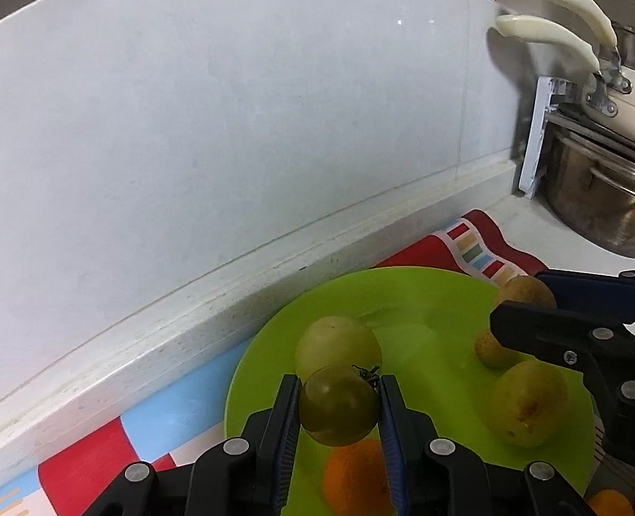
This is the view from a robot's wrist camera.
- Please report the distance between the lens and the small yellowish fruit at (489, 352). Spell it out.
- Eighteen centimetres.
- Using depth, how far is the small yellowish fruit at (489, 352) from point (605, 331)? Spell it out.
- Twelve centimetres.
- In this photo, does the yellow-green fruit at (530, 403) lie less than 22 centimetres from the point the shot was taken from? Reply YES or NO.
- YES.
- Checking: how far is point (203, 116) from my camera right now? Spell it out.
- Fifteen centimetres.
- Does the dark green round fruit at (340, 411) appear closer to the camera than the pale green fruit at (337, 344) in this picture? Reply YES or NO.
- YES.
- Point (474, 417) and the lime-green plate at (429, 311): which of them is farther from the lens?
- The lime-green plate at (429, 311).
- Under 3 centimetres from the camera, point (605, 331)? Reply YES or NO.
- NO.
